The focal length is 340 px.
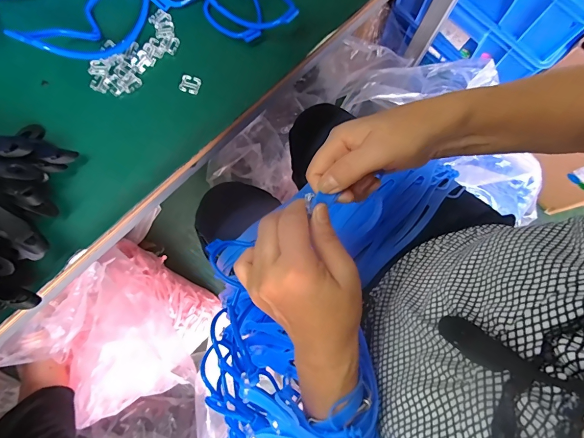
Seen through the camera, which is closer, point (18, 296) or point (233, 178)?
point (18, 296)

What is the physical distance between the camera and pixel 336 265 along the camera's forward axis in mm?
238

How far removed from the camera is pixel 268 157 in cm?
91.6

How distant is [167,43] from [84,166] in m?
0.151

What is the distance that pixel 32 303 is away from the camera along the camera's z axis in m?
0.287

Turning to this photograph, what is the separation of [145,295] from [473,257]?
66.3 cm

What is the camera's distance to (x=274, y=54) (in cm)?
35.6

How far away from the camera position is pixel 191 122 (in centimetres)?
33.9

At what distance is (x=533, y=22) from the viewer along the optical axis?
670mm

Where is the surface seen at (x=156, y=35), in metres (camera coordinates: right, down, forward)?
(-0.141, -0.191, 0.352)

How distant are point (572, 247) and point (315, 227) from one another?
0.194 metres

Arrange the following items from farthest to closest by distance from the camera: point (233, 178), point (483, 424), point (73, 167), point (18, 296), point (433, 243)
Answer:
point (233, 178)
point (433, 243)
point (73, 167)
point (18, 296)
point (483, 424)

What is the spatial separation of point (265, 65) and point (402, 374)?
1.058 ft

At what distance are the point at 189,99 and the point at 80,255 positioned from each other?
0.183m

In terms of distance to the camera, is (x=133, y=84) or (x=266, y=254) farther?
(x=133, y=84)

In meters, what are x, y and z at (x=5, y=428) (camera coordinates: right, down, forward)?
(-0.479, 0.351, 0.565)

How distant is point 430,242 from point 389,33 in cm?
73.0

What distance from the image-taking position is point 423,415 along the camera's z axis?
0.247 metres

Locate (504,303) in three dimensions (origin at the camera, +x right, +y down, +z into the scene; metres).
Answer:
(0.160, 0.063, 0.255)

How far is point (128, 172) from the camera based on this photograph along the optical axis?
0.328m

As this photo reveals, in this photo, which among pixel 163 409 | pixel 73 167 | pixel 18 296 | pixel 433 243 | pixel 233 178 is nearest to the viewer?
pixel 18 296

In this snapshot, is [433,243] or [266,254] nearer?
[266,254]

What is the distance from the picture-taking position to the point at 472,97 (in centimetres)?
26.6
